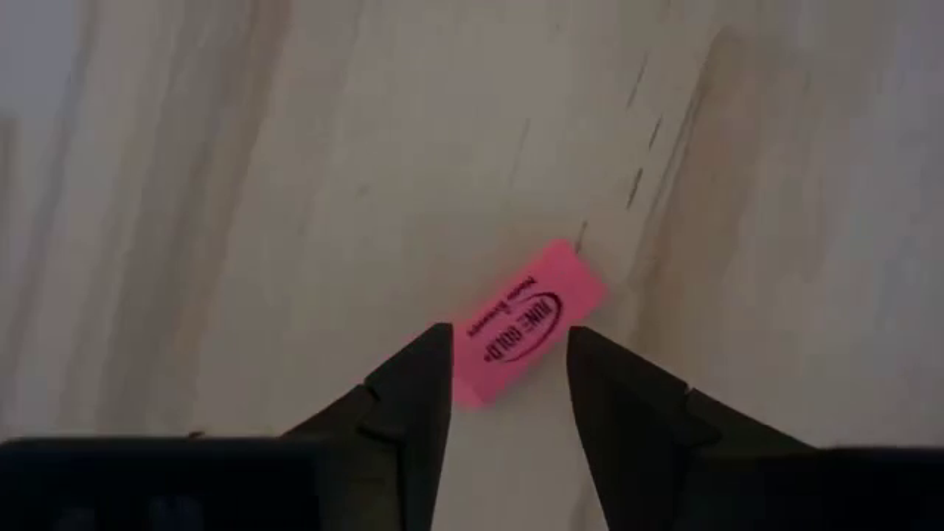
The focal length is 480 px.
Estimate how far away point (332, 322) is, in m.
0.131
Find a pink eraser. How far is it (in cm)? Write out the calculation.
Location: (525, 323)
Edges: (493, 298), (541, 354)
Size in pixels = √((541 − 493)² + (354 − 298)²) = 74 px
Real size ≈ 2.0 cm
Distance from the camera = focal length × real size ÷ size in pixels = 480 × 2.0 ÷ 74 = 13.0 cm
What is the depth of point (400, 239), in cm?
13.0
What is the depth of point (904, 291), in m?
0.131
